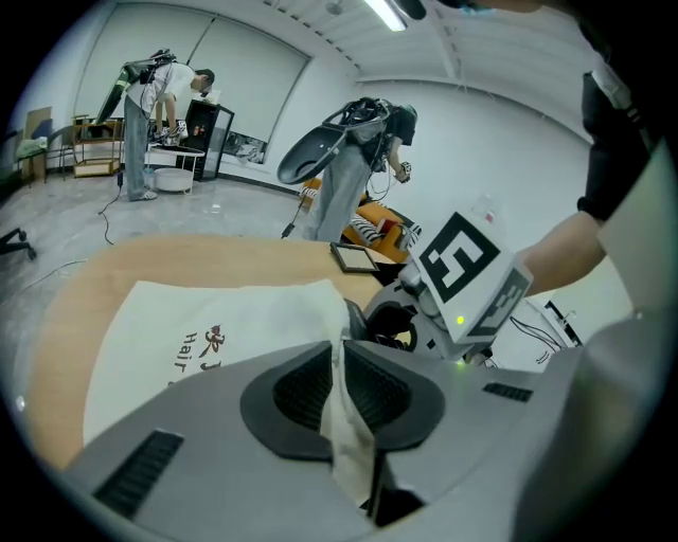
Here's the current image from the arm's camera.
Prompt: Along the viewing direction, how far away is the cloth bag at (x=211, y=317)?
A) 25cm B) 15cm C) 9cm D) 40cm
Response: B

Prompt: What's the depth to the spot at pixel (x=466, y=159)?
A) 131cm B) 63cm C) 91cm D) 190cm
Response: A

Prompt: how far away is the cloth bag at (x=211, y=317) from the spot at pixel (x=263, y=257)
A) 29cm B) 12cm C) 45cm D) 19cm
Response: D

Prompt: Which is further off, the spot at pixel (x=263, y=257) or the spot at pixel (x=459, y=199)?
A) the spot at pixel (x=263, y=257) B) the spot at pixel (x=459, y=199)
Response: B

